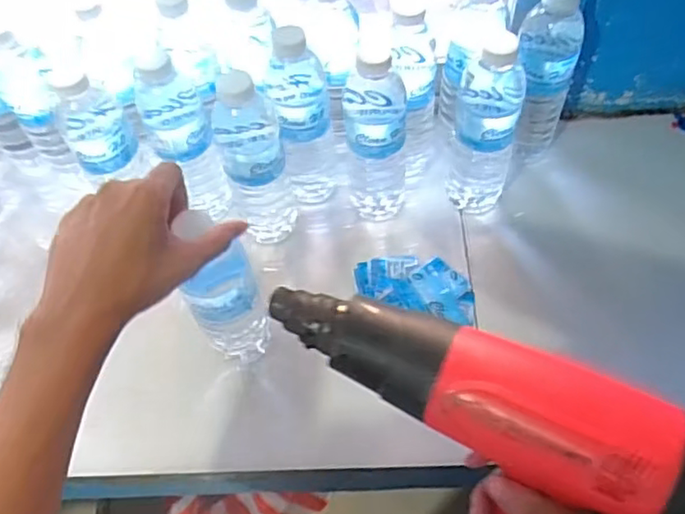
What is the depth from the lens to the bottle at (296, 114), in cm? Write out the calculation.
Edge pixels: (283, 26), (319, 204)
Actual span across the line of sight ≈ 18.4 cm
Span in the image = √((319 − 283)² + (204 − 26)²) = 182 px
Focal length ≈ 640 px
Depth = focal length × actual span ÷ span in the image = 640 × 18.4 ÷ 182 = 64.7 cm
